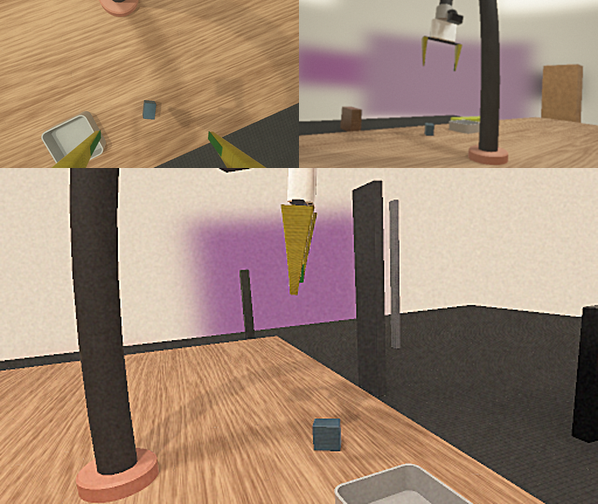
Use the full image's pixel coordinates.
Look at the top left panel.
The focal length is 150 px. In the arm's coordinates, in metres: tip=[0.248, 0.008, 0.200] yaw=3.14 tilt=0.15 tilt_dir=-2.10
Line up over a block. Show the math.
Block: pixel (149, 109)
Spot straight below the gripper: (142, 96)
Gap right in the picture ≈ 0.013 m
Gap up in the picture ≈ -0.023 m
Picture right, in the arm's axes = (cos(yaw), sin(yaw)) = (cos(3.14), sin(3.14)) = (-1.000, 0.002)
Picture up, in the arm's axes = (-sin(yaw), cos(yaw)) = (-0.002, -1.000)
Move = gap right × picture right + gap up × picture up = 0.013 × (-1.000, 0.002) + (-0.023) × (-0.002, -1.000) = (-0.013, 0.023) m
New position = tip + move = (0.248, 0.008) + (-0.013, 0.023) = (0.235, 0.031) m
Length of the move = √((-0.013)² + 0.023²) = 0.026 m
Already lined up (within 0.02 m)? 0.026 ≥ 0.02, so no
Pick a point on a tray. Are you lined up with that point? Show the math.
Tray: pixel (71, 135)
Spot straight below the gripper: (142, 96)
Gap right in the picture ≈ -0.165 m
Gap up in the picture ≈ -0.092 m
Picture right, in the arm's axes = (cos(yaw), sin(yaw)) = (cos(3.14), sin(3.14)) = (-1.000, 0.002)
Picture up, in the arm's axes = (-sin(yaw), cos(yaw)) = (-0.002, -1.000)
Move = gap right × picture right + gap up × picture up = -0.165 × (-1.000, 0.002) + (-0.092) × (-0.002, -1.000) = (0.165, 0.092) m
New position = tip + move = (0.248, 0.008) + (0.165, 0.092) = (0.413, 0.100) m
Length of the move = √(0.165² + 0.092²) = 0.189 m
Lined up (within 0.02 m)? 0.189 ≥ 0.02, so no
